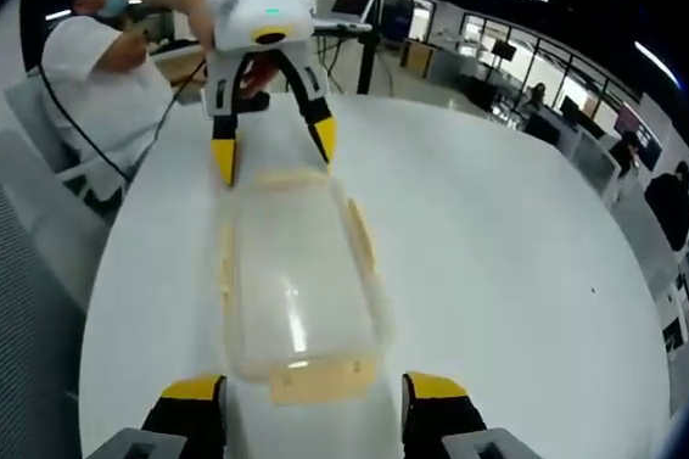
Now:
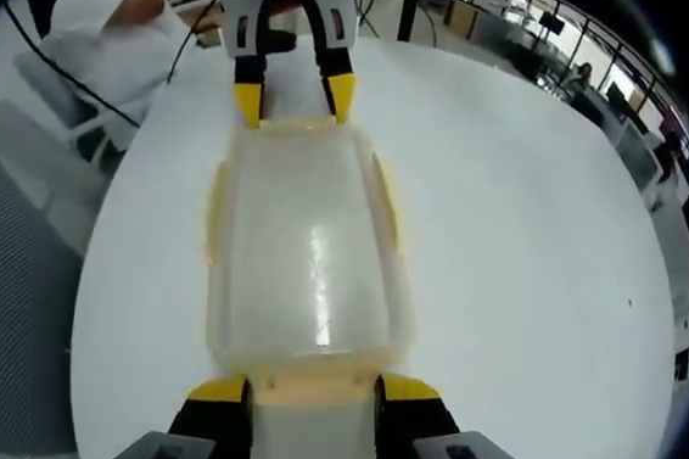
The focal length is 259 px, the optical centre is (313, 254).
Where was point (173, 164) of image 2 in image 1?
[174, 211]
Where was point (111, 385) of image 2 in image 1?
[124, 409]
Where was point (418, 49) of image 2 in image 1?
[377, 101]
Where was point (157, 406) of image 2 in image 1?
hidden
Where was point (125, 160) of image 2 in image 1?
[126, 204]
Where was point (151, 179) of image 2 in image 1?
[155, 223]
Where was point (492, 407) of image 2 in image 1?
[478, 391]
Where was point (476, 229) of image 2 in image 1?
[438, 251]
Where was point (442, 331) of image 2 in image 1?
[421, 333]
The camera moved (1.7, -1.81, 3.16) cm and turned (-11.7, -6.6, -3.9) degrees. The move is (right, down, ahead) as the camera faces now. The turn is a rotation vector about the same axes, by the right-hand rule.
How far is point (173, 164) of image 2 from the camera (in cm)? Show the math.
Match in image 1: (174, 211)
Lens distortion: too large to triangulate
Depth by eye ≈ 18.9 cm
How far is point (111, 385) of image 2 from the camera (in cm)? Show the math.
Match in image 1: (124, 409)
Lens distortion: too large to triangulate
Depth by eye ≈ 11.6 cm
